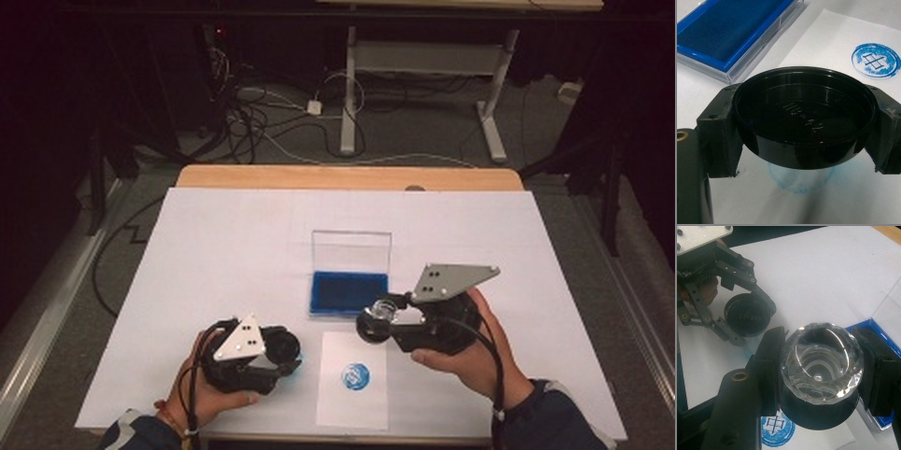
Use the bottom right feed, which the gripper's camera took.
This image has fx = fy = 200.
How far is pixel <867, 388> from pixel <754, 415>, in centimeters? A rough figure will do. 5
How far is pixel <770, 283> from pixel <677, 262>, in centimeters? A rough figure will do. 19
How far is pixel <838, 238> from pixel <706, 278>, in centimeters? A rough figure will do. 36
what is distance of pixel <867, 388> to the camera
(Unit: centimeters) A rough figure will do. 8
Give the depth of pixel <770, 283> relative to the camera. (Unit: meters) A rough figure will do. 0.38
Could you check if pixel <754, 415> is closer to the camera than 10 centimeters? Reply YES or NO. YES.
